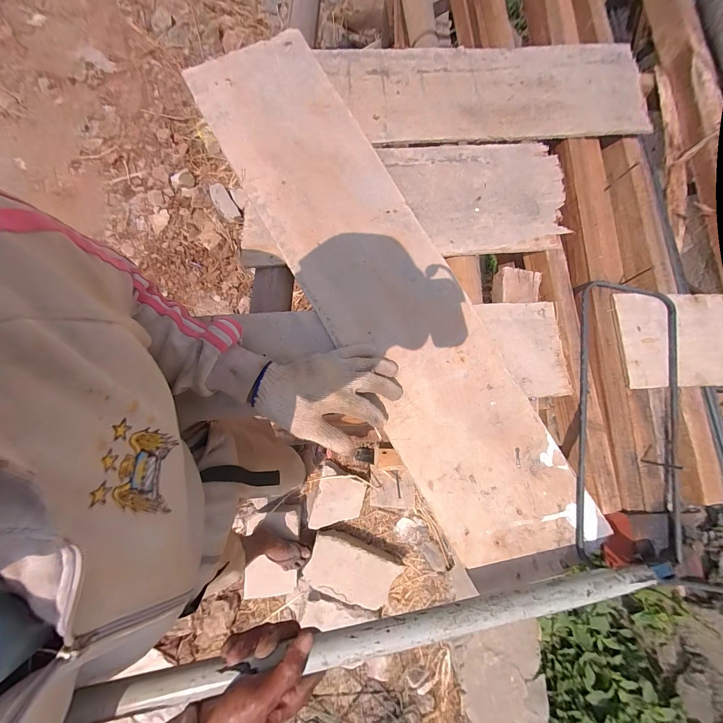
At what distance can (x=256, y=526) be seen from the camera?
3.884ft

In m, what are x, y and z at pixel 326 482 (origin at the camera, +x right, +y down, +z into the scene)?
(-0.147, 0.508, 1.321)

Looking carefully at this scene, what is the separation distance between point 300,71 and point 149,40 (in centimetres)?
199.4

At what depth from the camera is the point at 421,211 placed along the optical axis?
1.649 feet

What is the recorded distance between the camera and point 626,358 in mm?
479

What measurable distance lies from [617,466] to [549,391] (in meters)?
0.139

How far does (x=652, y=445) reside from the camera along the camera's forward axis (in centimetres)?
45.9

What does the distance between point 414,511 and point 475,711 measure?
2.496 feet

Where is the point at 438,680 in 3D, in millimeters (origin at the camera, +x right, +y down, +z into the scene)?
(312, 1291, 1274)

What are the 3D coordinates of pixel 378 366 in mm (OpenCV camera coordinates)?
(23, 7, 413)

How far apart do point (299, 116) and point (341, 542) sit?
136.5cm

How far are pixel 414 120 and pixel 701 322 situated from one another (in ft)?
1.873

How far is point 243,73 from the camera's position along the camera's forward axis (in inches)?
20.69

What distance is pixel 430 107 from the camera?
1.809 feet

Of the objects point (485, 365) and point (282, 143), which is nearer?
point (485, 365)

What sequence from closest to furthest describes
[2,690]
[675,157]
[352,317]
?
[2,690] < [352,317] < [675,157]

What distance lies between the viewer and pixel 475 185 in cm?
51.8

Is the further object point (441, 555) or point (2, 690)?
point (441, 555)

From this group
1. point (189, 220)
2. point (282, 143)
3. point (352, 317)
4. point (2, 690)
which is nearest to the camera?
point (2, 690)

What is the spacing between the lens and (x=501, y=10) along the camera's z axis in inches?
26.08

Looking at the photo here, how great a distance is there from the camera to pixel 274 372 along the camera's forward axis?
0.385 meters

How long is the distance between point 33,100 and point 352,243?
2412 mm

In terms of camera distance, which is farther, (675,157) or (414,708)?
(414,708)
